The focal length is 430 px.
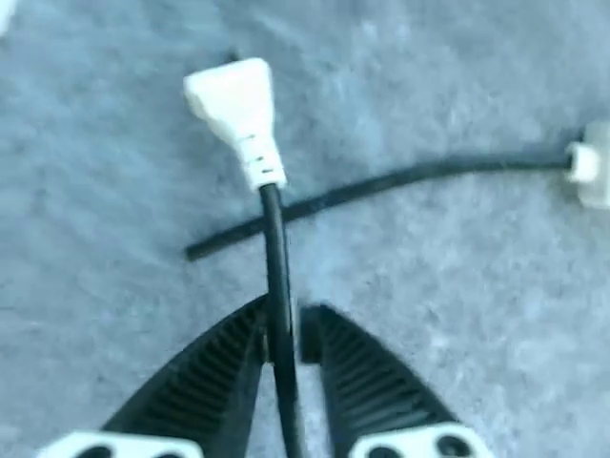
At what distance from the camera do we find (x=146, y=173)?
0.13 metres

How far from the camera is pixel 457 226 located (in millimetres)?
149

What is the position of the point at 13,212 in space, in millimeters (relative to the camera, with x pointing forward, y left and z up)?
(133, 93, 5)

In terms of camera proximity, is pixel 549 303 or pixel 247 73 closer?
pixel 247 73

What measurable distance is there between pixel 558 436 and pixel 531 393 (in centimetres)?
2.3

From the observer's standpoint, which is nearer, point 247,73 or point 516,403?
point 247,73

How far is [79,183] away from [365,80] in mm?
95

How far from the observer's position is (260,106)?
116 mm

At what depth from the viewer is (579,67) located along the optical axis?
0.474 ft

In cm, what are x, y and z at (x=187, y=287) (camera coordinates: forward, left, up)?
(14.2, 4.2, -1.9)

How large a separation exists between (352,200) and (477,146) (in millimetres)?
46

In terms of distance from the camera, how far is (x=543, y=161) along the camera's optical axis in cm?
14.7

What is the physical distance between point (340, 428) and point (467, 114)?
106 millimetres

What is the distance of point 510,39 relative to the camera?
0.14 metres

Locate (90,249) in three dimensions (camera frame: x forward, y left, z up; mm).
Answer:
(137, 72, -6)

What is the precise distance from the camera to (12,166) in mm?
131

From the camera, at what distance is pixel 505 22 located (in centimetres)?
13.9

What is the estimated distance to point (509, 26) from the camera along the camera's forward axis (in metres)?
0.14

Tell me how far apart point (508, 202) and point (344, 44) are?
7.8cm

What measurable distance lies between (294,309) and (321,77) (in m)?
0.07
